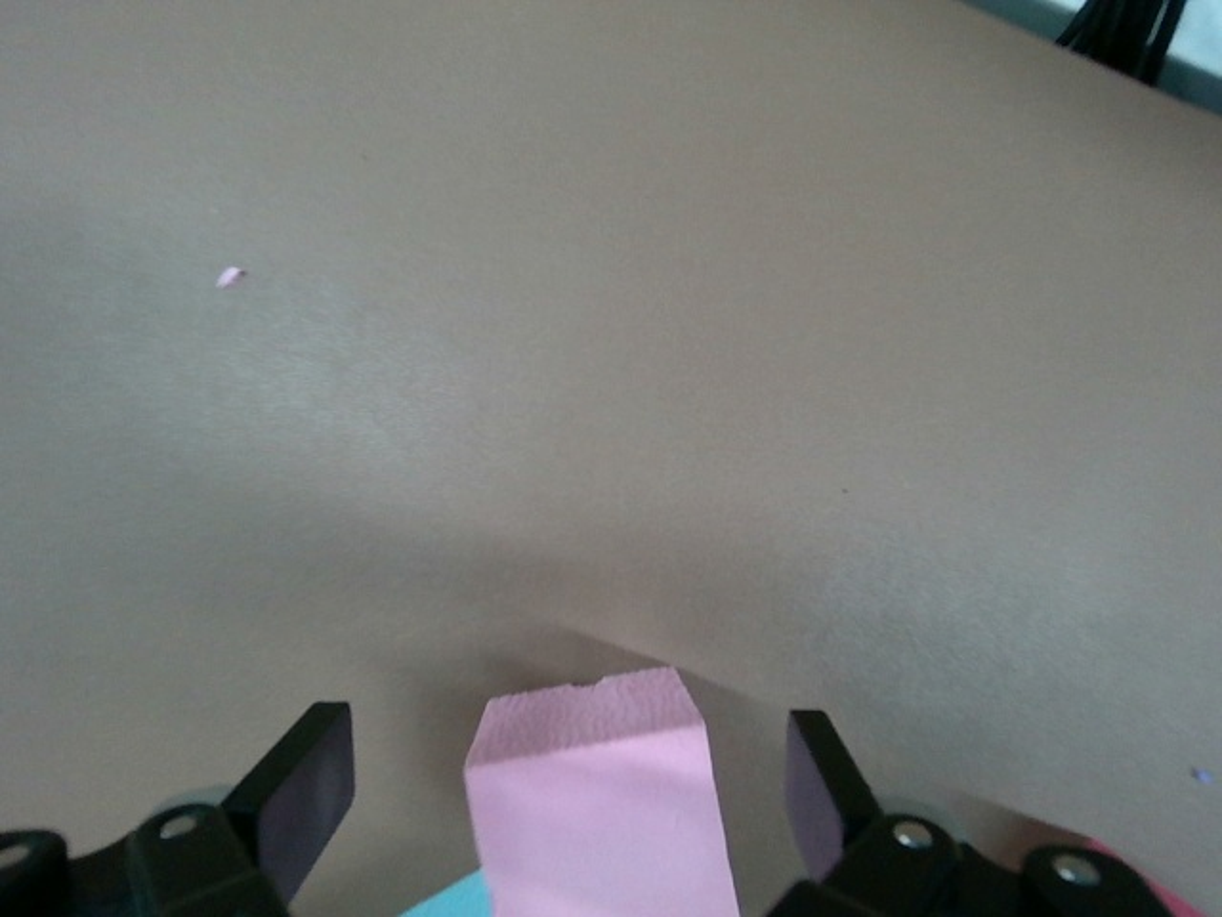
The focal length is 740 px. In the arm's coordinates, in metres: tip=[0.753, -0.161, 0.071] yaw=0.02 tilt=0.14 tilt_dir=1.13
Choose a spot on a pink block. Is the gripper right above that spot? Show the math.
Pink block: at (592, 793)
Spot straight below the gripper: (570, 670)
Error right in the picture ≈ 0.005 m
Error up in the picture ≈ -0.016 m
Picture right, in the arm's axes = (cos(yaw), sin(yaw)) = (cos(0.02), sin(0.02)) = (1.000, 0.020)
Picture up, in the arm's axes = (-sin(yaw), cos(yaw)) = (-0.020, 1.000)
Move = error right * picture right + error up * picture up = 0.005 * (1.000, 0.020) + (-0.016) * (-0.020, 1.000) = (0.005, -0.016) m
Target = tip + move = (0.753, -0.161) + (0.005, -0.016) = (0.758, -0.177) m
Length of the move = sqrt(0.005^2 + (-0.016)^2) = 0.017 m
Lined up (within 0.02 m)? 0.017 < 0.02, so yes
